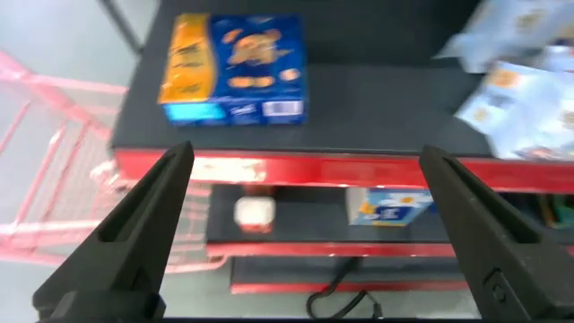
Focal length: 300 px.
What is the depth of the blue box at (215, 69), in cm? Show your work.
Real size: about 16.3 cm
Opposite edges: (165, 69), (303, 69)
Size in pixels = 303 - 165 = 138 px
Distance from the camera = focal length * real size / size in pixels = 300 * 16.3 / 138 = 35.4 cm
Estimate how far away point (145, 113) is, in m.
0.390
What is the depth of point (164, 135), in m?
0.372
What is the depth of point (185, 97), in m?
0.334
